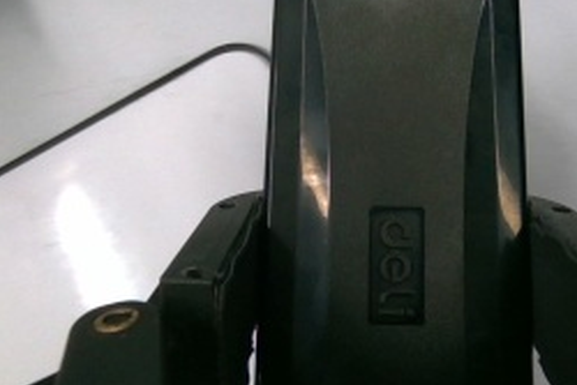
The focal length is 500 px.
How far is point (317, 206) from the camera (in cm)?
8.0
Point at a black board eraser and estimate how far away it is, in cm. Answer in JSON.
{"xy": [391, 201], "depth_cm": 8.0}
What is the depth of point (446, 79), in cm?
8.4
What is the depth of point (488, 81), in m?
0.084
